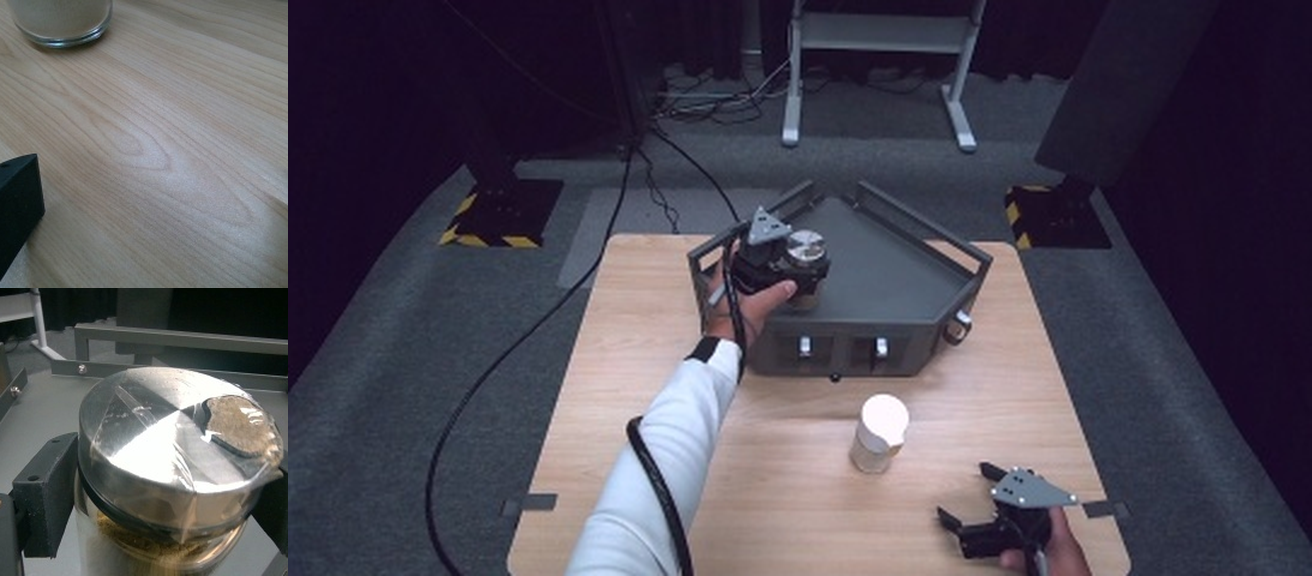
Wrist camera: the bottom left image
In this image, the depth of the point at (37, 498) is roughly 0.068 m.
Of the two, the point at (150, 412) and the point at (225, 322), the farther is the point at (225, 322).
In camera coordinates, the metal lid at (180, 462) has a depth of 0.062 m.
